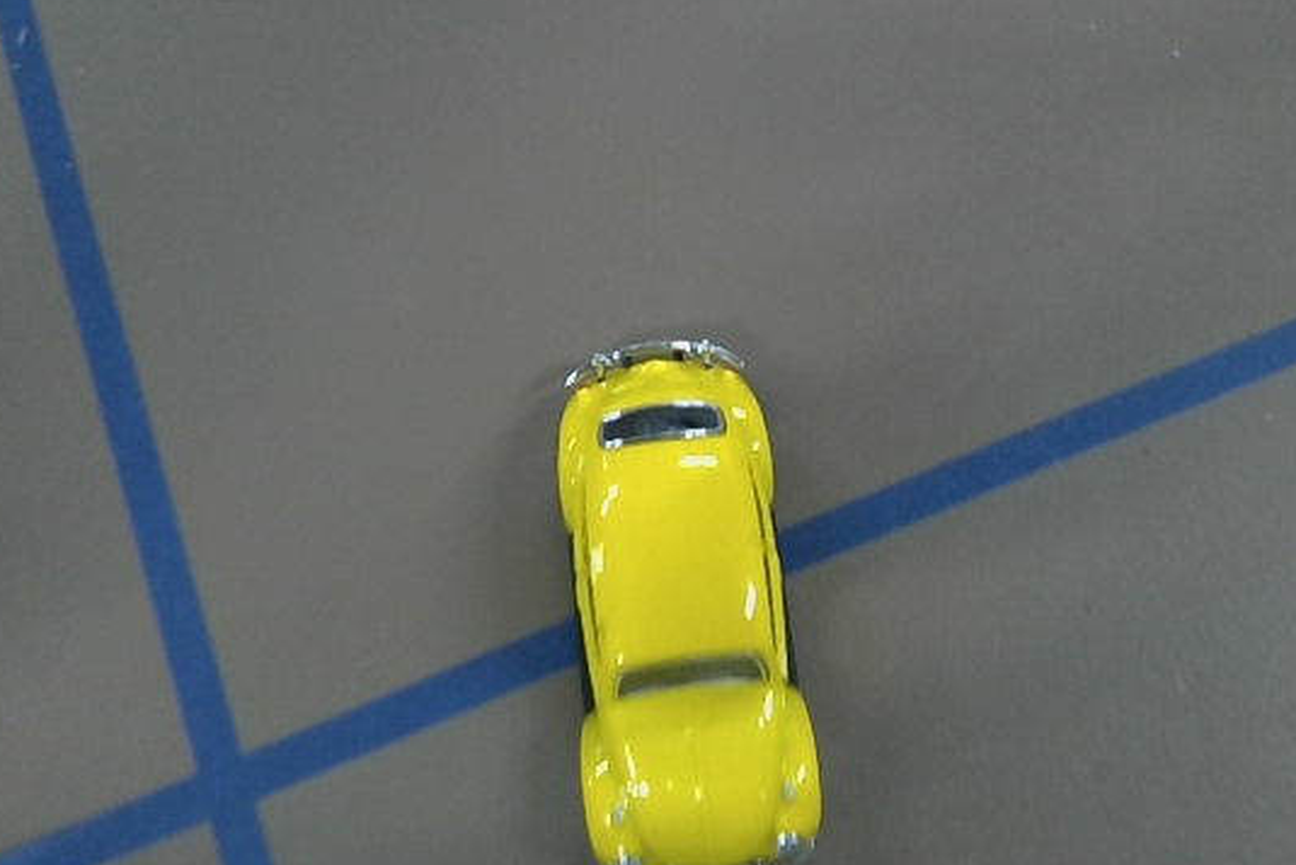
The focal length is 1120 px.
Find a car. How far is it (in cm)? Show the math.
Pixel: (703, 803)
Edge pixels: (580, 626), (786, 609)
Span in pixels = sqrt((786 - 580)**2 + (626 - 609)**2) = 207 px
True span ~ 4.2 cm
Distance from the camera = focal length * true span / span in pixels = 1120 * 4.2 / 207 = 22.7 cm
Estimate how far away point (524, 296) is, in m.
0.27
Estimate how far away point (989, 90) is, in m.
0.29
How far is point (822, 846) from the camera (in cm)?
23.7
